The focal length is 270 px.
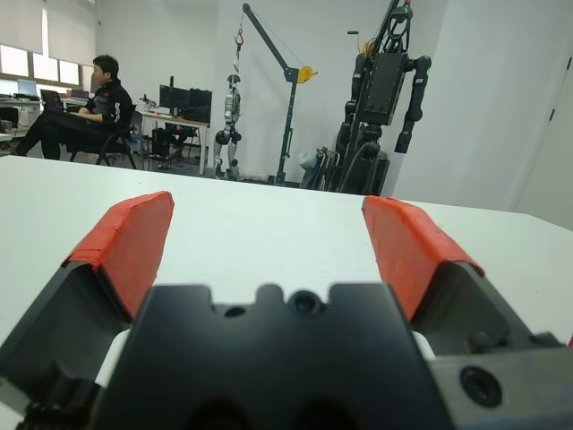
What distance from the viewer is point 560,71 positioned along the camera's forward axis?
7.327ft

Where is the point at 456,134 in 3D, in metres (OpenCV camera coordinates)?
(1.714, -0.830, 2.462)

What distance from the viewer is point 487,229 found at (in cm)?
59.8

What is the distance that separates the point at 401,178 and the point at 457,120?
0.67 m

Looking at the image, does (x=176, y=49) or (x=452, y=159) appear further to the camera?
(x=176, y=49)

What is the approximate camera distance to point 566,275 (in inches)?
15.74

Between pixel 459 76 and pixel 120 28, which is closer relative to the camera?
pixel 459 76

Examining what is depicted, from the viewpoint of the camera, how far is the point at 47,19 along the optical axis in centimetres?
334.9

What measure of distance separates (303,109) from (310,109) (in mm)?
66

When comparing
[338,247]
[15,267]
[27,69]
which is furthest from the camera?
[27,69]

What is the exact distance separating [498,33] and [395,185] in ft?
4.84

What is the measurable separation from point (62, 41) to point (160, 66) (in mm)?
1462

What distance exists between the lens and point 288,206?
0.52 m

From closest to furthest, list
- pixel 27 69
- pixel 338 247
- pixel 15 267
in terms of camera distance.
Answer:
pixel 15 267 < pixel 338 247 < pixel 27 69

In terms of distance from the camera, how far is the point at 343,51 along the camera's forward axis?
263.8 cm

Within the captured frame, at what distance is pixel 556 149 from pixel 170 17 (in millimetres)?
4296

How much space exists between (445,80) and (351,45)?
93.1cm

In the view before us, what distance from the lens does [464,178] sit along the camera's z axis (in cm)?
259.0

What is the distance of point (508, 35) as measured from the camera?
2.17 m

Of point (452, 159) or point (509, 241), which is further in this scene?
point (452, 159)

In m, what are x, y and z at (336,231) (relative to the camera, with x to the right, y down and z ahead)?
(0.106, 0.010, 0.427)

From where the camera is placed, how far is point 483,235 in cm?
54.6

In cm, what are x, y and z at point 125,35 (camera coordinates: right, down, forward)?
(-179.5, -237.2, 333.2)
